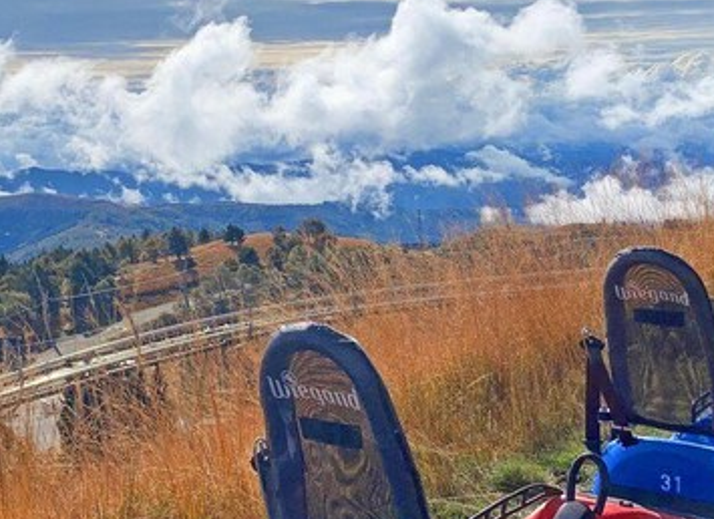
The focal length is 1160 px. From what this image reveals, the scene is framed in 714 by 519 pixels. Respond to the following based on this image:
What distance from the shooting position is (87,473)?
6.47 metres

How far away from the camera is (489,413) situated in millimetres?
8386

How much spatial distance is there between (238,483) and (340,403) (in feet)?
11.4

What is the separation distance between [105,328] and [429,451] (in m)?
3.82

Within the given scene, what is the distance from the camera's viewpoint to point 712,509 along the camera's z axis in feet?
15.9

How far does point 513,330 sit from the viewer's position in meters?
9.15

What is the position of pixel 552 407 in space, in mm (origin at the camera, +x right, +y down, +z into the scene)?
(1436, 1090, 8573)

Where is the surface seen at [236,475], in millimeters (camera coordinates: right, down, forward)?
(-675, 1209, 6515)

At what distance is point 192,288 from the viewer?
431 inches

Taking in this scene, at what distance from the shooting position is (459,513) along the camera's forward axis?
699cm

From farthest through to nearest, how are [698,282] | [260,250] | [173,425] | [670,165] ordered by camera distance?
1. [260,250]
2. [670,165]
3. [173,425]
4. [698,282]

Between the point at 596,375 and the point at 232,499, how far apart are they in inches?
96.3

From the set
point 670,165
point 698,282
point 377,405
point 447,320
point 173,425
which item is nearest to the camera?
point 377,405

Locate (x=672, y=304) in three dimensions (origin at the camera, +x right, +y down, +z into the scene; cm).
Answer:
(132, 19, 486)

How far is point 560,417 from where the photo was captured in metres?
8.50

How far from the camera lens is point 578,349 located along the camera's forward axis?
9271 mm

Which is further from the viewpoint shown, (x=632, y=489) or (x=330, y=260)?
(x=330, y=260)

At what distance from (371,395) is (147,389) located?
15.6 feet

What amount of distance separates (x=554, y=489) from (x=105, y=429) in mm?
3280

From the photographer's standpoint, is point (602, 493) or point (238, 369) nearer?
point (602, 493)

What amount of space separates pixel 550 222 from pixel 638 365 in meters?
6.16

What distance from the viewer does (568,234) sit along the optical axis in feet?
36.2

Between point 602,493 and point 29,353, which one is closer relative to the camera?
point 602,493
